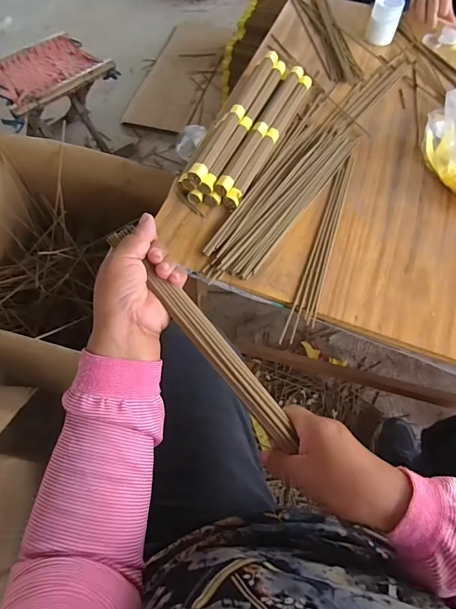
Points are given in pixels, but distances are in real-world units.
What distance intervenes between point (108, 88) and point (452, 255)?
51.95 inches

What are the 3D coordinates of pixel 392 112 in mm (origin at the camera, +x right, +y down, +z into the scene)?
(289, -338, 657)

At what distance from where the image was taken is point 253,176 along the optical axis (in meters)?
0.570

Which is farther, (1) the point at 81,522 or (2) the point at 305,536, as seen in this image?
(2) the point at 305,536

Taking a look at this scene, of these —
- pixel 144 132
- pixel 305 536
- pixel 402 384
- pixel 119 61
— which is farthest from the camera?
pixel 119 61

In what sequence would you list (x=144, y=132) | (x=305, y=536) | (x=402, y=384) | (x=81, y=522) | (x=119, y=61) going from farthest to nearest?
(x=119, y=61) → (x=144, y=132) → (x=402, y=384) → (x=305, y=536) → (x=81, y=522)

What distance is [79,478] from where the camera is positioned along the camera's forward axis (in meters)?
0.281

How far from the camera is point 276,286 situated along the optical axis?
1.642 feet

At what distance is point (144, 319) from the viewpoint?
316 millimetres

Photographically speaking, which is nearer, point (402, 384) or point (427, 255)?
point (427, 255)

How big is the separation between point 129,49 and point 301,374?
1.421 meters

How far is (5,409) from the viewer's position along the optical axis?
0.492 metres

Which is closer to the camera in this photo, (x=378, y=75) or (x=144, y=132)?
(x=378, y=75)

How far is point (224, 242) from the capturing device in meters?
0.522

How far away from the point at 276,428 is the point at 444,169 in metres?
0.493

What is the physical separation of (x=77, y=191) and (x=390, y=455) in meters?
0.826

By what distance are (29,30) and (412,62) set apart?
61.92 inches

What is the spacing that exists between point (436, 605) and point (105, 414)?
261mm

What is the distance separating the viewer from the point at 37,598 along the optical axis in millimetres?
231

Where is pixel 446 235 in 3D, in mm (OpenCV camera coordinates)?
(316, -99, 539)

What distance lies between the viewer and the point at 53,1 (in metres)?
1.633

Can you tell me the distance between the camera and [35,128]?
1.075 meters

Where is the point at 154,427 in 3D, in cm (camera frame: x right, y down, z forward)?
(-6.3, 10.6, 32.2)
